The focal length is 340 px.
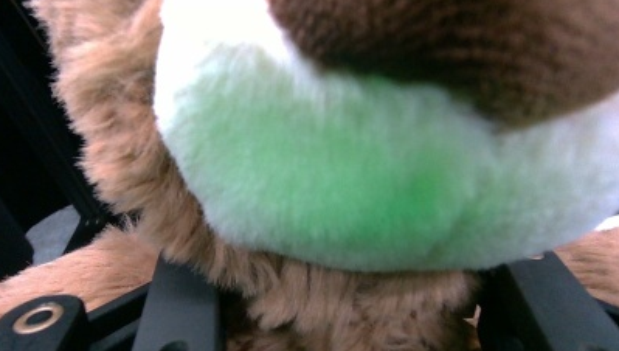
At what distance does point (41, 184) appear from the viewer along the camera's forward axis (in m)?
1.296

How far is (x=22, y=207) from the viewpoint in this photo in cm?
128.3

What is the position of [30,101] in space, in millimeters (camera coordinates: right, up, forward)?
(-923, 244, 1099)

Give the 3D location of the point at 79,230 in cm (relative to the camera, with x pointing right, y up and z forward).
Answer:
(-98.5, -23.6, 142.6)

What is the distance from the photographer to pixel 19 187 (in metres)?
1.246

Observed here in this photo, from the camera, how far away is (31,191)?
1.286 m

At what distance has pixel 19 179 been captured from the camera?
1237mm

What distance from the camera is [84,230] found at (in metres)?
1.426

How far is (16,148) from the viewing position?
1.196 m

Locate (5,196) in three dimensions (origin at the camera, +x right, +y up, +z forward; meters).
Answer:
(-1.119, -0.077, 1.220)

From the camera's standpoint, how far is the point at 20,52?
1083mm

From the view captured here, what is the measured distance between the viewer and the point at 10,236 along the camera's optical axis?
120.3 centimetres
